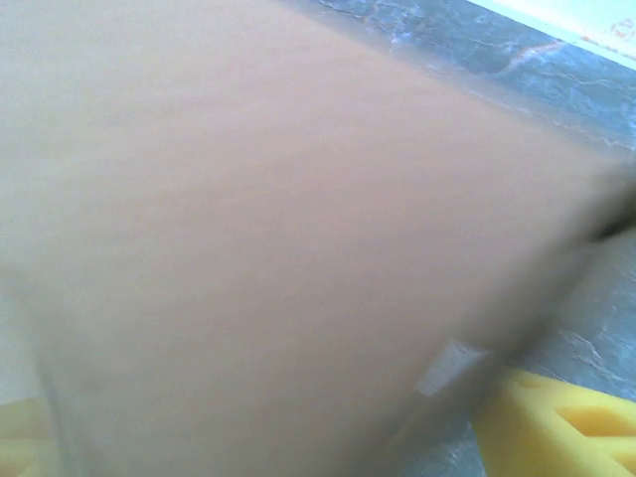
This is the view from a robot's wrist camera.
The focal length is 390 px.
Of the surface at (x=164, y=73) and the surface at (x=96, y=319), the more distant from the viewpoint is the surface at (x=164, y=73).
Of the surface at (x=86, y=240) and the surface at (x=215, y=47), the more distant from the viewpoint is the surface at (x=215, y=47).
Of the surface at (x=528, y=100) and the surface at (x=64, y=113), the more distant from the viewpoint is the surface at (x=64, y=113).
